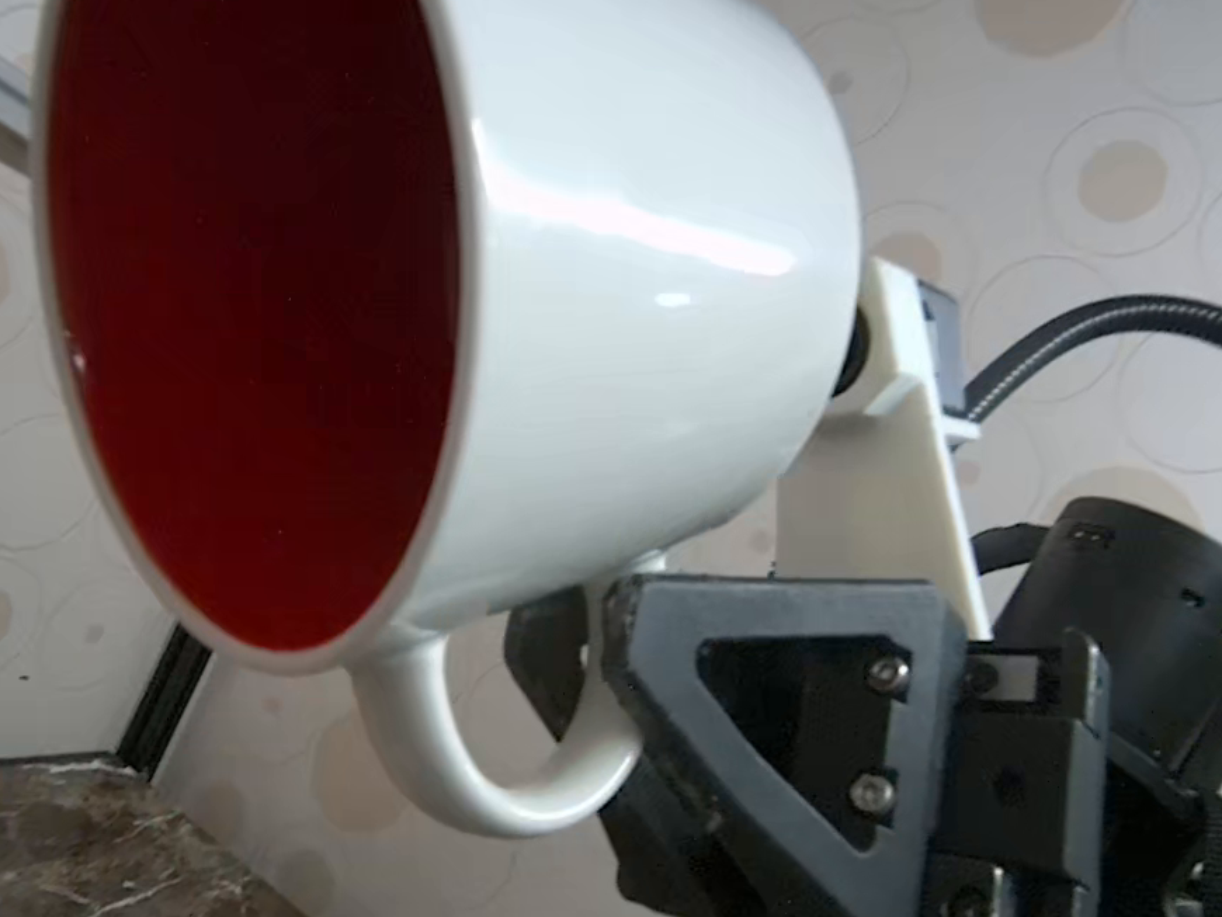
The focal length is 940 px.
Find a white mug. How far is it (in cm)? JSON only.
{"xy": [552, 330], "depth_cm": 9.0}
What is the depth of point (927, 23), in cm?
74.0
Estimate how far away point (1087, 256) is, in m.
0.692
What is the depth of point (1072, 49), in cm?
70.5
